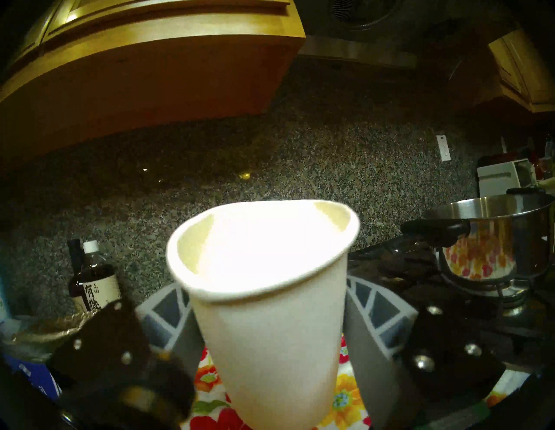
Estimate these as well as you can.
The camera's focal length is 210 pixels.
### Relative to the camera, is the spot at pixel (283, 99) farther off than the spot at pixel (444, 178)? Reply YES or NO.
NO

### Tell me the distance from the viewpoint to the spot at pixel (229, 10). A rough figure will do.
about 274 millimetres

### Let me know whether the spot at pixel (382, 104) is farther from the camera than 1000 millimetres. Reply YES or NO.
NO

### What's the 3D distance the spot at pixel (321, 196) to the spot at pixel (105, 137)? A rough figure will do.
about 597 millimetres

